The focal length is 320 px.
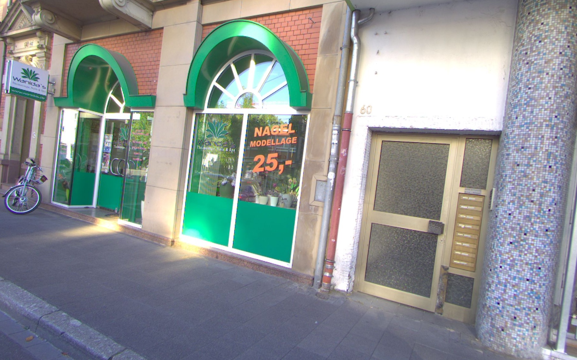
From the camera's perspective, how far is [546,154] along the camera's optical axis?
3017mm

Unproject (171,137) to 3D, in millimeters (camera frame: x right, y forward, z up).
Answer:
(-2115, 5733, 737)

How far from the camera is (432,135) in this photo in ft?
13.6

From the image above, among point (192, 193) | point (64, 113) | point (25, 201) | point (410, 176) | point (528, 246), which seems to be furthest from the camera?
point (64, 113)

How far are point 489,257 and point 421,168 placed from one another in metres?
1.28

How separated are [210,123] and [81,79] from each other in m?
3.77

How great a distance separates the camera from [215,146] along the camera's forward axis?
603 centimetres

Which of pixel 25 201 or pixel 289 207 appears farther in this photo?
pixel 25 201

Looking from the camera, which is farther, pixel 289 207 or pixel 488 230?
pixel 289 207

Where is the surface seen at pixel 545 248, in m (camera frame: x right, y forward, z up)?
(2.44, 3.00, -0.63)

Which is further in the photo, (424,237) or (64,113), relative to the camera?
(64,113)

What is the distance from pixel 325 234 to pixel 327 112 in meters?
1.63

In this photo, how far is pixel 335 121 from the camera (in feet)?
14.2

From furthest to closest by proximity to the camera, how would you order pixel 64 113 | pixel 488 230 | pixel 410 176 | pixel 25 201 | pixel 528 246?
pixel 64 113
pixel 25 201
pixel 410 176
pixel 488 230
pixel 528 246

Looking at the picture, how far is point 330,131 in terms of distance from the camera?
4.38 metres

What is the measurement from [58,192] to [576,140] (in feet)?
32.1

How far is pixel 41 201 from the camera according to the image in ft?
23.3

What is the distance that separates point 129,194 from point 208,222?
89.1 inches

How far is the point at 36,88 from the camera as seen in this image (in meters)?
7.40

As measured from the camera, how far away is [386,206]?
427 cm

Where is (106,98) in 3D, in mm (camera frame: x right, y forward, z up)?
(-4421, 7716, 1904)

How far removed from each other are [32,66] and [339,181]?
365 inches

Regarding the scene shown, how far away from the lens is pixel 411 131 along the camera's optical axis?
4.14m
